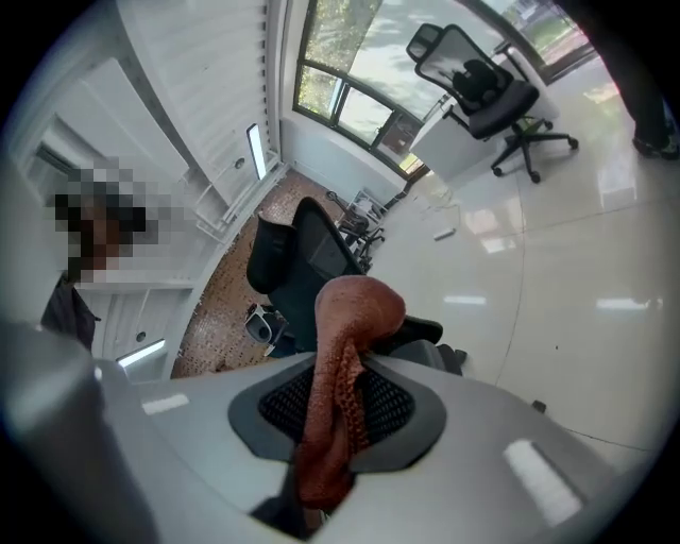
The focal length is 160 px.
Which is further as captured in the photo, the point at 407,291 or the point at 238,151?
the point at 238,151

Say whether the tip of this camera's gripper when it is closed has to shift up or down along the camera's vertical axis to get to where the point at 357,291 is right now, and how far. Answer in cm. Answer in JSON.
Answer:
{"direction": "up", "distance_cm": 4.0}

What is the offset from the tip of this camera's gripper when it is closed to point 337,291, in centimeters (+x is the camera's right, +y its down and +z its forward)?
(0.4, -4.0, 0.5)

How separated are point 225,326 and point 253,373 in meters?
3.752

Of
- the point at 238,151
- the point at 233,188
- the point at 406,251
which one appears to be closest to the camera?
the point at 406,251

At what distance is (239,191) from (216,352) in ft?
11.014

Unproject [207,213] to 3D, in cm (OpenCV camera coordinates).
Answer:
(-238.0, -106.6, 227.6)

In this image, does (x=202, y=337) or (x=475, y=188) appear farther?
(x=202, y=337)

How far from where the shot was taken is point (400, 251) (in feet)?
5.835

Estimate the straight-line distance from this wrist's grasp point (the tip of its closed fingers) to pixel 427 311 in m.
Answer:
1.036

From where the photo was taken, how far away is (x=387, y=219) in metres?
2.886

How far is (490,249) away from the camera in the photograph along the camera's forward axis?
72.4cm

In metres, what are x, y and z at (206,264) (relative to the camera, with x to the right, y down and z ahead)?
(-2.895, -0.189, 2.858)

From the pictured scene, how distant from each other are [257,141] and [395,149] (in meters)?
2.211

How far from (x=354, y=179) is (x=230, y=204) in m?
2.492

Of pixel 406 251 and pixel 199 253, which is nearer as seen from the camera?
pixel 406 251

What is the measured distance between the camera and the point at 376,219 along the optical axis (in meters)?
3.105

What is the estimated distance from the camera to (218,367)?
41.48 inches

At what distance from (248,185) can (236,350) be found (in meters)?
3.410

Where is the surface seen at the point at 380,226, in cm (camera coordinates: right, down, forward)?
(73.7, -86.0, 289.6)

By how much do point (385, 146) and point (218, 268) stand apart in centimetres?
396.1

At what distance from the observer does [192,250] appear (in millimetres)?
2375

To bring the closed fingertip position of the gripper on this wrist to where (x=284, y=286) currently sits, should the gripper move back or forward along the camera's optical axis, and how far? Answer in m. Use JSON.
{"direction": "forward", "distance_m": 0.514}

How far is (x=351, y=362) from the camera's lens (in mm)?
83

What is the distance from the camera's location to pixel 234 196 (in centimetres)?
264.8

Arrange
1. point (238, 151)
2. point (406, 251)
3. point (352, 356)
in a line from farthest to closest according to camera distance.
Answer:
1. point (238, 151)
2. point (406, 251)
3. point (352, 356)

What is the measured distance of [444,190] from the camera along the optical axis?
1499 millimetres
